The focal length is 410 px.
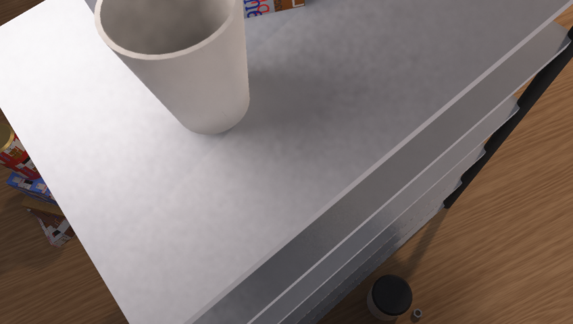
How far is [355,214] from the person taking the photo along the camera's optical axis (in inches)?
15.10

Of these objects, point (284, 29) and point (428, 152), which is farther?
point (428, 152)

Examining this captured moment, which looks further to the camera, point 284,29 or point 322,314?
point 322,314

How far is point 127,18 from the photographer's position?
232 millimetres

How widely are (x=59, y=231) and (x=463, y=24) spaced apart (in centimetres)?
96.3

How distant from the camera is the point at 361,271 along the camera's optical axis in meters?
0.748

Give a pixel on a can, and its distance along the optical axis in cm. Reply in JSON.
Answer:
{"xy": [15, 154], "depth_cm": 76.5}

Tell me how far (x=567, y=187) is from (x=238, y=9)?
3.245 feet

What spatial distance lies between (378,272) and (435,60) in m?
0.677

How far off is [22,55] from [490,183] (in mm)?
931

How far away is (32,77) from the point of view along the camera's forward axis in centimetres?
31.5

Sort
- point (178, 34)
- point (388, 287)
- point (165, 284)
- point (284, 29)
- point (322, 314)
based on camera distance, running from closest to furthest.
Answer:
point (165, 284), point (178, 34), point (284, 29), point (388, 287), point (322, 314)

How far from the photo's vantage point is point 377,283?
2.527 ft

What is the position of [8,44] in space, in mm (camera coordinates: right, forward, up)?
(-224, 332, 95)

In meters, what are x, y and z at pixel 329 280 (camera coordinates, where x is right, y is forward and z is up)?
(0.064, 0.617, -0.177)

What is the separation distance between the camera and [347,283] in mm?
741

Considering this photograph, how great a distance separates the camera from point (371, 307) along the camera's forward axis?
0.804 m

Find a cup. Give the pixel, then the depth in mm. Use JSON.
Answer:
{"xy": [192, 73], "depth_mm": 208}

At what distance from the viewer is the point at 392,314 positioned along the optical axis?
2.451 ft
